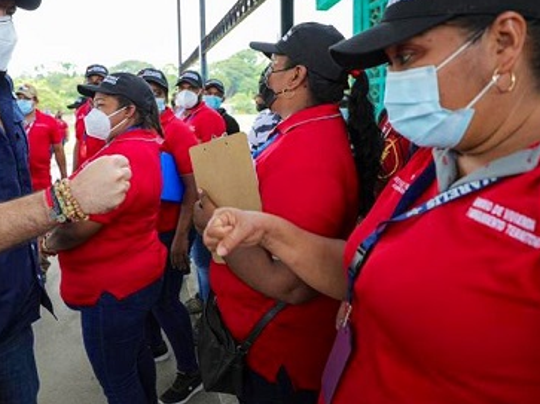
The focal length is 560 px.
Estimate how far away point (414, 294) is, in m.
0.640
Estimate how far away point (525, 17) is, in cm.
64.2
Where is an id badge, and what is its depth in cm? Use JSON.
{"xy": [336, 361], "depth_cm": 80.6}
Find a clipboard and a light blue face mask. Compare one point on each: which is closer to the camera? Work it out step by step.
Clipboard: pixel (226, 173), depth ≈ 95.7 cm
Light blue face mask: pixel (426, 106), depth ≈ 70.1 cm
Depths: 70.1 < 95.7
Closer to the camera: light blue face mask
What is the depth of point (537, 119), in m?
0.651
